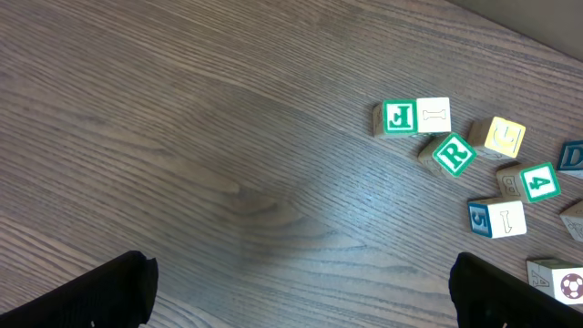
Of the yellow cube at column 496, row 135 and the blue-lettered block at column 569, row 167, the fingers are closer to the yellow cube.
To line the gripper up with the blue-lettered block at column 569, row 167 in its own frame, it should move 0.260 m right and 0.050 m down.
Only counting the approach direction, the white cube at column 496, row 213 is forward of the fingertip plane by 0.140 m.
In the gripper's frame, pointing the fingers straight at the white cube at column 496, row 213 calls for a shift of 0.179 m right and 0.077 m down.
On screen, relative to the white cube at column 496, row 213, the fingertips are lower.
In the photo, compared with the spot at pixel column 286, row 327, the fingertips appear higher.
